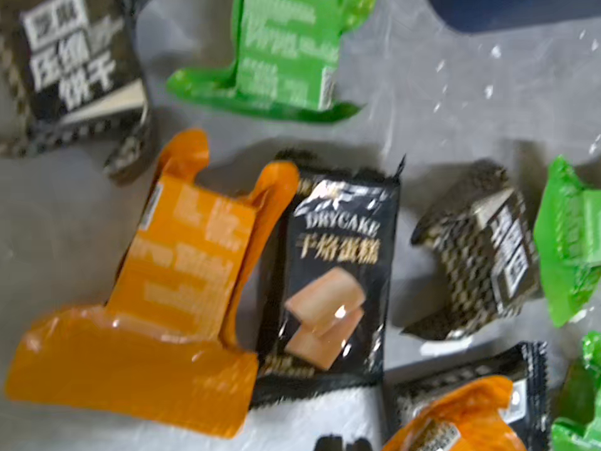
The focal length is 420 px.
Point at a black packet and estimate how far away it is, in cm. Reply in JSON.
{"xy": [476, 230], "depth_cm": 15.5}
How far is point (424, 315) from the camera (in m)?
0.179
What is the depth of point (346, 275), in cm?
14.9
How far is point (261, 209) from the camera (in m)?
0.140
